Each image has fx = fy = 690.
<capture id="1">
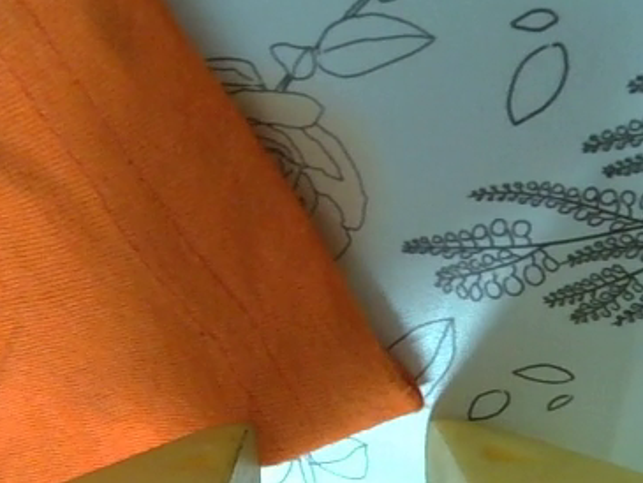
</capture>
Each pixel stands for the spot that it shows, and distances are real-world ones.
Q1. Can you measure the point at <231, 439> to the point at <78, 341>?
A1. 0.029 metres

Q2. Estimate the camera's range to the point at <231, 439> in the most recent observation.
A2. 0.085 metres

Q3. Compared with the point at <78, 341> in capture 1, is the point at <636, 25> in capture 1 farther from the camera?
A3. no

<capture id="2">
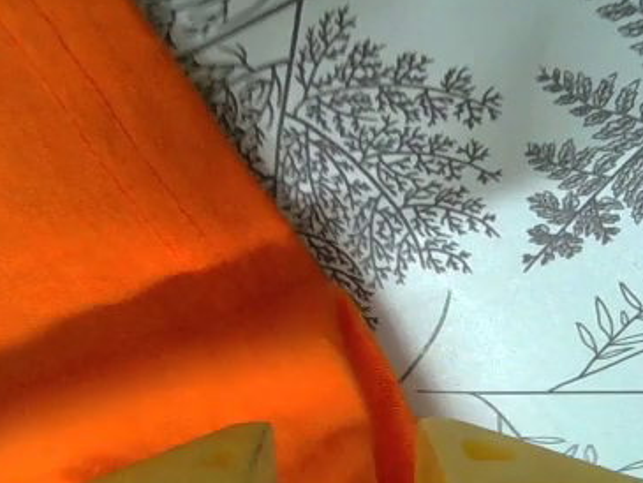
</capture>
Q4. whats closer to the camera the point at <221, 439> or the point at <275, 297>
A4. the point at <221, 439>

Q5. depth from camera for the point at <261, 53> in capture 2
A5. 0.102 metres

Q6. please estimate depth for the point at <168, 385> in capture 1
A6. 0.099 metres

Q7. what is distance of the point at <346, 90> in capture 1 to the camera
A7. 0.071 metres

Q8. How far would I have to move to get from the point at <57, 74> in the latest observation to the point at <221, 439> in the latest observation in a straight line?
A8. 0.060 metres

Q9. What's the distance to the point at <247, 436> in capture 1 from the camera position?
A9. 0.087 metres

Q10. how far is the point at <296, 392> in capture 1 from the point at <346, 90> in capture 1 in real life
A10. 0.042 metres

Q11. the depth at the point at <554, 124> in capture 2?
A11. 0.104 metres

